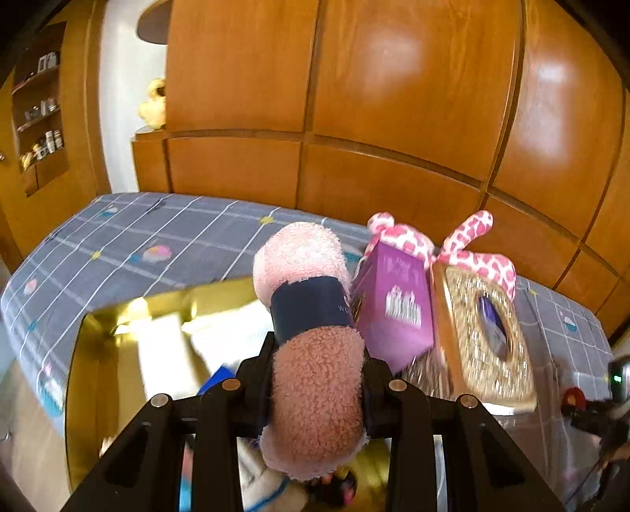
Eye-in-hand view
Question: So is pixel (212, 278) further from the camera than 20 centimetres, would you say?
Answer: yes

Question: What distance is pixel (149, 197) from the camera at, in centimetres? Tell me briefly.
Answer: Pixel (149, 197) sits 53.1 centimetres from the camera.

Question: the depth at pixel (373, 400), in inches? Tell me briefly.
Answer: Pixel (373, 400) lies at roughly 2.8 inches from the camera.

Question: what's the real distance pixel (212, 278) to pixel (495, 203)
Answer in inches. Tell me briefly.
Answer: Measured point to point, pixel (212, 278) and pixel (495, 203) are 22.3 inches apart.

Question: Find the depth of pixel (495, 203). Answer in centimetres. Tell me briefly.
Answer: In camera coordinates, pixel (495, 203) has a depth of 39.4 centimetres.

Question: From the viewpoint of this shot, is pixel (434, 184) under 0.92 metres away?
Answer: yes

